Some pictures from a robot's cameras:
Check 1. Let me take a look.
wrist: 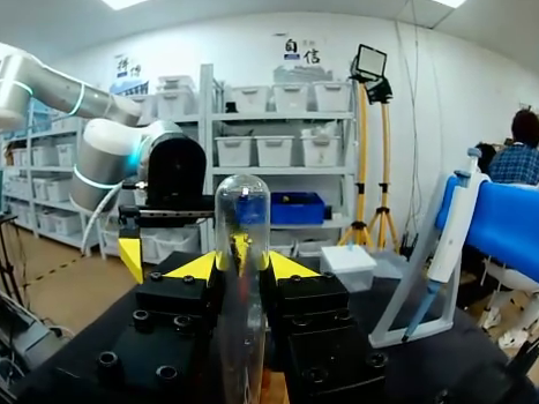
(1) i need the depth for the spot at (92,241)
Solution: 214 centimetres.
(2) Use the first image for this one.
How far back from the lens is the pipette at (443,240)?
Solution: 21 centimetres.
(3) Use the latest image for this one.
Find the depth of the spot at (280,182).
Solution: 236 centimetres.
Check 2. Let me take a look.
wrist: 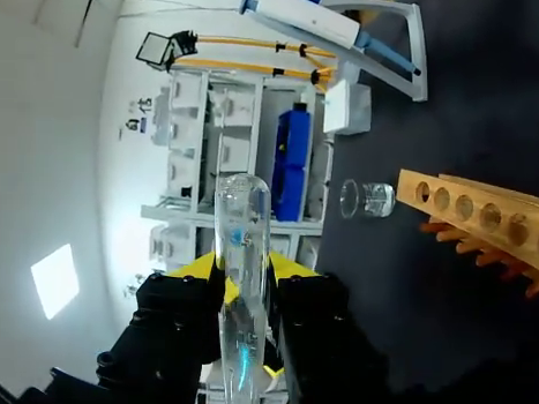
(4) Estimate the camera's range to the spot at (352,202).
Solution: 40 centimetres.
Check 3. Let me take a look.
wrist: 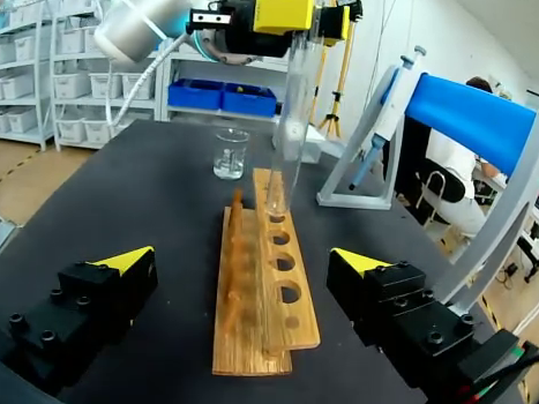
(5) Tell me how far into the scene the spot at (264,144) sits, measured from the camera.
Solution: 65 centimetres.
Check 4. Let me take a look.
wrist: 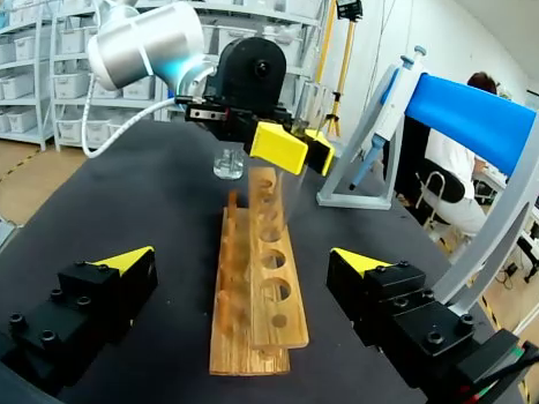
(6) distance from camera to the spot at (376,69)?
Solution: 218 centimetres.
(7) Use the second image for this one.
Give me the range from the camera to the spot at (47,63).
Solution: 105 centimetres.
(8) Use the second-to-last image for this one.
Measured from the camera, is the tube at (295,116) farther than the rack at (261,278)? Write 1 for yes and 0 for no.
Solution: 0
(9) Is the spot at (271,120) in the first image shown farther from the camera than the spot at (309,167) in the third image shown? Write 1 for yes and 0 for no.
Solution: 1
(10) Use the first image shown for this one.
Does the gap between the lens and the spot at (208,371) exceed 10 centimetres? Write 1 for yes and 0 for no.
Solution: 1
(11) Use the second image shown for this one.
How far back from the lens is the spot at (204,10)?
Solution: 188 centimetres.
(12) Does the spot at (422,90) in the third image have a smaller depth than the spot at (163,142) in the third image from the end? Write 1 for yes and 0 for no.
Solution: 1
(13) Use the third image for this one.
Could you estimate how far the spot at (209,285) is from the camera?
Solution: 26 centimetres.
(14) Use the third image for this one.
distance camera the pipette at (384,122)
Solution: 29 centimetres.
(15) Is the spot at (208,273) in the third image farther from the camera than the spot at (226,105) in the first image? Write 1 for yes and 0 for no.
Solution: 0
